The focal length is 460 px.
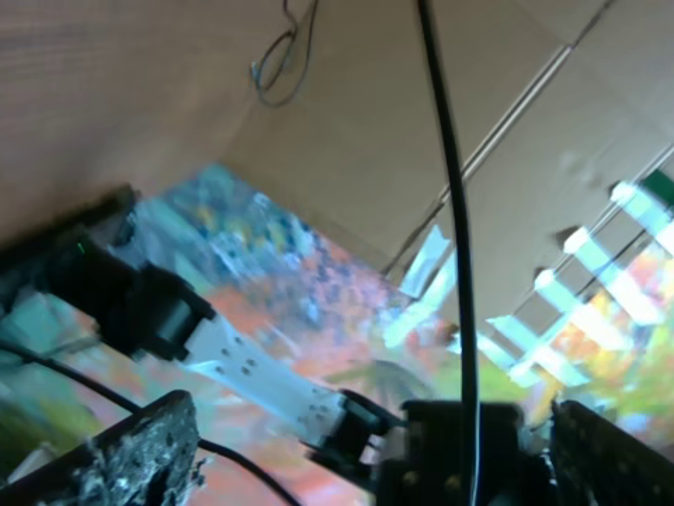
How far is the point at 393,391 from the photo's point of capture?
1.203 m

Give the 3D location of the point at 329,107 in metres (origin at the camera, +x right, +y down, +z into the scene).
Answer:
(-0.013, -0.292, 0.923)

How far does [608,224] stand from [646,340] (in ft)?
1.093

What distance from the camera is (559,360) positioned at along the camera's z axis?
1092 millimetres

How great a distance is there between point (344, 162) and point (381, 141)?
8.8 centimetres

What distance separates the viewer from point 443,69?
864 millimetres

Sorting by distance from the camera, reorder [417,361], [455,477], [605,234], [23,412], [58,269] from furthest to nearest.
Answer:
[23,412]
[417,361]
[605,234]
[58,269]
[455,477]

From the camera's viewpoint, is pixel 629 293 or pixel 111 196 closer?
pixel 111 196

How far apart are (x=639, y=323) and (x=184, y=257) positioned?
1.101 m

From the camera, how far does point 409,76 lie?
878 millimetres

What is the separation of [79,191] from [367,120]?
0.580m

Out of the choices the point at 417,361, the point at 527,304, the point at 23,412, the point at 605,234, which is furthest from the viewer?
the point at 23,412

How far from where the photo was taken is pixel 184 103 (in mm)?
592

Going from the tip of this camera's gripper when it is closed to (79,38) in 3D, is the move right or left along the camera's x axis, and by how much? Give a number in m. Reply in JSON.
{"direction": "left", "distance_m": 0.187}

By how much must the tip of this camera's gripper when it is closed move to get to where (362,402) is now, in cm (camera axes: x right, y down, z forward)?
(2.4, 14.3, 44.3)

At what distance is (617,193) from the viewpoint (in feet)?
3.005

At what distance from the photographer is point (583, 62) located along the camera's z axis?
2.715ft

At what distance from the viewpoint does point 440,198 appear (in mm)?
969

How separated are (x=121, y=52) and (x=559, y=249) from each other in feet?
2.990

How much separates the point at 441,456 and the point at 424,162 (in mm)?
787

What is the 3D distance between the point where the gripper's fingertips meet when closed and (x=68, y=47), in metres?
0.350

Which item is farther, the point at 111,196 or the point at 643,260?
the point at 643,260

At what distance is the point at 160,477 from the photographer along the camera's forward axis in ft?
0.278

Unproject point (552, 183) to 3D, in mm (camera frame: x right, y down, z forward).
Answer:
(457, -147, 926)

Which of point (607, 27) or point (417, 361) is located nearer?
point (607, 27)

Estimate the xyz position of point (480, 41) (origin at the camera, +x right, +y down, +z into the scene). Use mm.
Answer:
(273, -399, 837)

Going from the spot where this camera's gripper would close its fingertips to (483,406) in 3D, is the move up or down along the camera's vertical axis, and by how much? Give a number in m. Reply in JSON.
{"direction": "down", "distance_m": 0.041}
